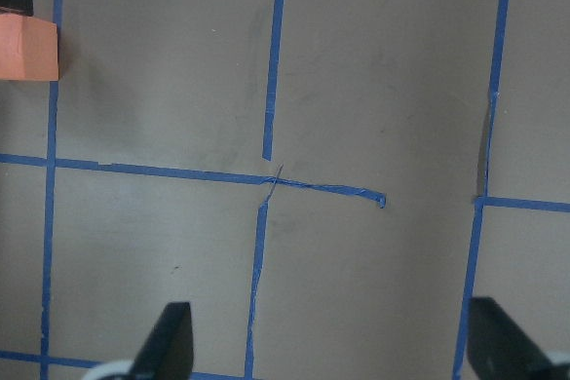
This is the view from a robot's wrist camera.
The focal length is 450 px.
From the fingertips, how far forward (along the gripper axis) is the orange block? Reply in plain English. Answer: Around 29cm to go.
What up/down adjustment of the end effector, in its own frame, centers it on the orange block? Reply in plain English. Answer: Estimate: 13cm up.
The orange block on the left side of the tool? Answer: yes
